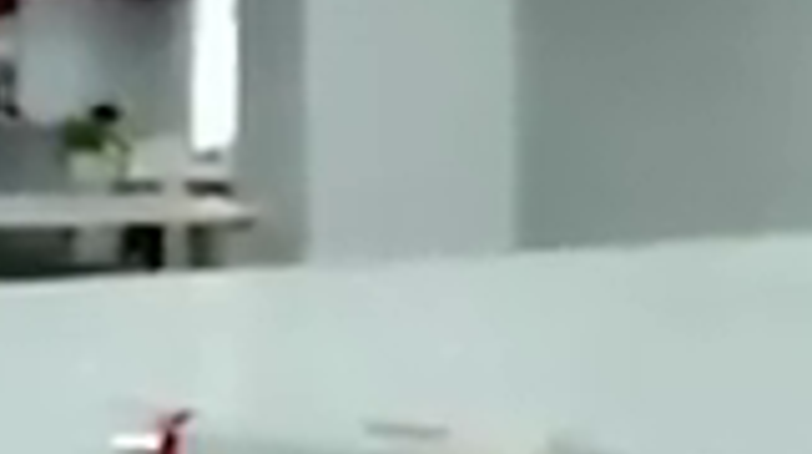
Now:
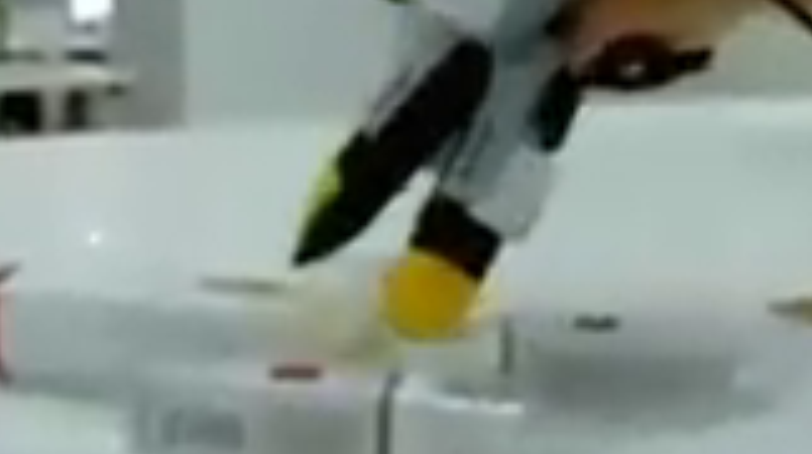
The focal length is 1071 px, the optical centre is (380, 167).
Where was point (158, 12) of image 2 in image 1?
[282, 144]
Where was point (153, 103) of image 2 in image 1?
[280, 238]
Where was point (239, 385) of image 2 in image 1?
out of view
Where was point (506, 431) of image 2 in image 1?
out of view
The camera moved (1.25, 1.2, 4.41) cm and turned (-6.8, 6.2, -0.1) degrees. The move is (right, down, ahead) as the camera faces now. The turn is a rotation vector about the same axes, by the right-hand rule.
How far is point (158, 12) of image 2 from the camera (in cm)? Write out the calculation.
Match in image 1: (282, 144)
Lens distortion: small
Corrected for the turn = (282, 144) rotated by (6.8, -6.2, 0.1) degrees = (162, 14)
Disparity in x = 162 - 158 = 4 px, too small to triangulate
Depth by eye ~ 306.5 cm
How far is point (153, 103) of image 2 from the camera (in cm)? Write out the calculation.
Match in image 1: (280, 238)
Lens distortion: small
Corrected for the turn = (280, 238) rotated by (6.8, -6.2, 0.1) degrees = (161, 110)
Disparity in x = 161 - 153 = 8 px, too small to triangulate
Depth by eye ~ 312.7 cm
